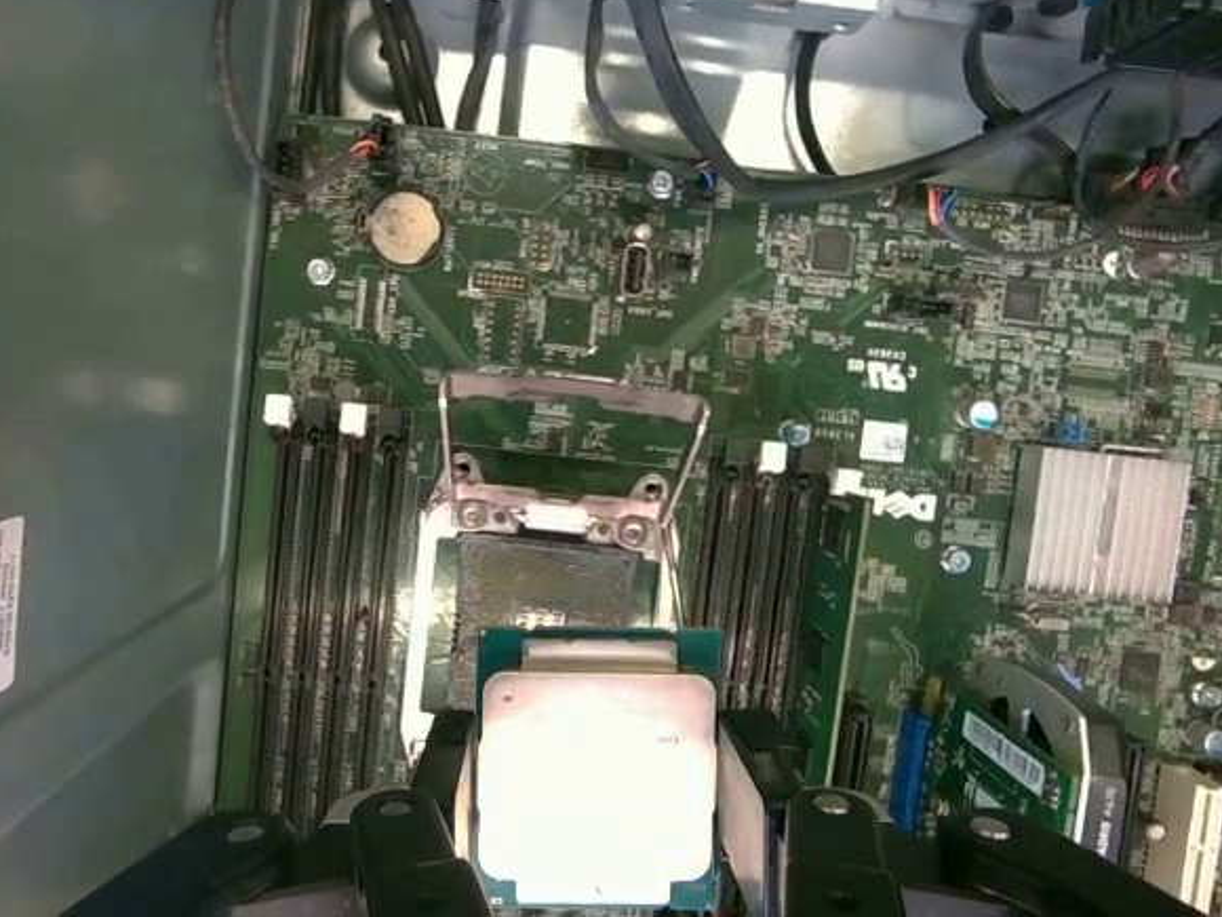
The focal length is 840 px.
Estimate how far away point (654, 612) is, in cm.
24.7
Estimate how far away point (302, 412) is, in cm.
23.3
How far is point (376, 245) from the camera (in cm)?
23.8
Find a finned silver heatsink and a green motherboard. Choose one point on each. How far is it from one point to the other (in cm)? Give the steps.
Finned silver heatsink: pixel (1096, 521), depth: about 23.8 cm
Green motherboard: pixel (839, 336), depth: about 24.6 cm
Offset in the image plane: about 9.0 cm
Depth offset = 24.6 - 23.8 = 0.8 cm
Distance = sqrt(offset in the image plane^2 + depth offset^2) = sqrt(9.0^2 + 0.8^2) = 9.0 cm
